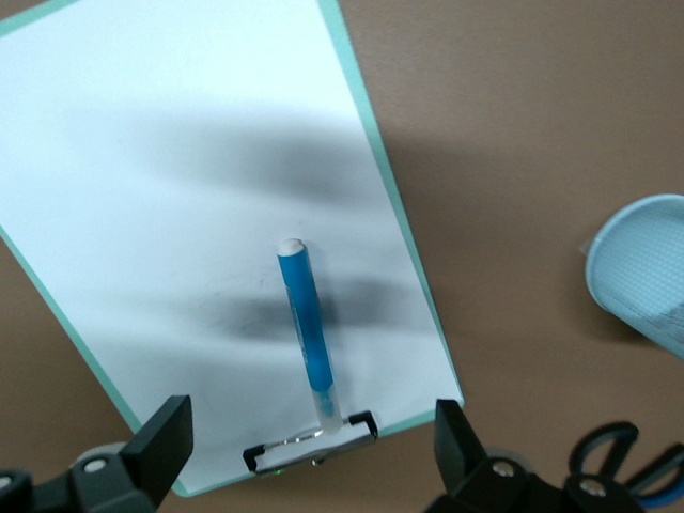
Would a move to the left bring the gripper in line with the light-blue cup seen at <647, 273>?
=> No
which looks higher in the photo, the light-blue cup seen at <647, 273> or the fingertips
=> The light-blue cup seen at <647, 273>
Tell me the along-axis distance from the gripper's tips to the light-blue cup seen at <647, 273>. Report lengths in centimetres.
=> 4.9 centimetres
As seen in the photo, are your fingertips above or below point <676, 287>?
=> Below
